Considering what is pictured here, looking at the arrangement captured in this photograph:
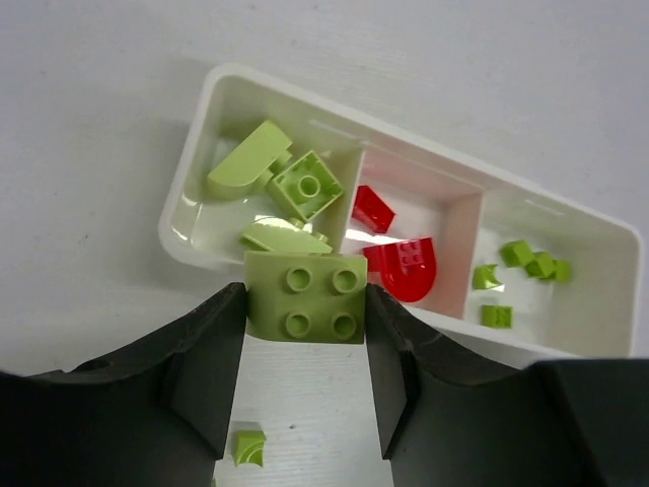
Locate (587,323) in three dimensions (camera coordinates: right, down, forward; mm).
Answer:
(187, 53, 282)

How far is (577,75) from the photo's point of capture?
349 millimetres

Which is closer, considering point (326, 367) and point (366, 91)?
point (326, 367)

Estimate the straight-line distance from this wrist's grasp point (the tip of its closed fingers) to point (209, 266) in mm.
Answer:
55

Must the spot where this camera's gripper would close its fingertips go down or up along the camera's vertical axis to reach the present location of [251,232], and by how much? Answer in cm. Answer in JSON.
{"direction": "up", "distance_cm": 2.5}

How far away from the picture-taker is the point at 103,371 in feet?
0.226

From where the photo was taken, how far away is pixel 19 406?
4.0cm

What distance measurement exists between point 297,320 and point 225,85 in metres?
0.121

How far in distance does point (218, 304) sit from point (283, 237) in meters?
0.099

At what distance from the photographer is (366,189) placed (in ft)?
0.825

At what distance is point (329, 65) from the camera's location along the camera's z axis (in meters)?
0.273

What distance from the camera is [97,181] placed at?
0.222m

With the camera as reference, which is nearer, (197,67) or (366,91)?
(197,67)

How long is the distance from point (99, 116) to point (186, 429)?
210 mm

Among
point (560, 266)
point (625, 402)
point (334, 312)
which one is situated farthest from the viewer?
point (560, 266)

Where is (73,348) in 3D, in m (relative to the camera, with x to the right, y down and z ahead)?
(-0.136, 0.053, 0.210)

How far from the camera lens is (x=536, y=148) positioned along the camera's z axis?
325mm

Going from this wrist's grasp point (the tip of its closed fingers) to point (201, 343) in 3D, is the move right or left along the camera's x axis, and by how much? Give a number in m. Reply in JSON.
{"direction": "left", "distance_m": 0.023}

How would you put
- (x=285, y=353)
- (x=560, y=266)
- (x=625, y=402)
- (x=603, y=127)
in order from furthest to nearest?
(x=603, y=127), (x=560, y=266), (x=285, y=353), (x=625, y=402)

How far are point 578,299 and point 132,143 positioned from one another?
0.323m

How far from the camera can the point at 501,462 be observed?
0.045 m

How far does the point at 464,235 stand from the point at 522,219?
0.062 meters

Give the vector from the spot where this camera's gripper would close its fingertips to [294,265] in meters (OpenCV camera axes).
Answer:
(-0.006, -0.010, -0.007)

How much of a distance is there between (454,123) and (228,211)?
0.604 feet

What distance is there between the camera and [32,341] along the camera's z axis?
0.671 feet

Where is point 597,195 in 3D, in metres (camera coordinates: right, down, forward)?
(0.236, -0.047, 0.342)

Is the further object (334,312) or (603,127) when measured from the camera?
(603,127)
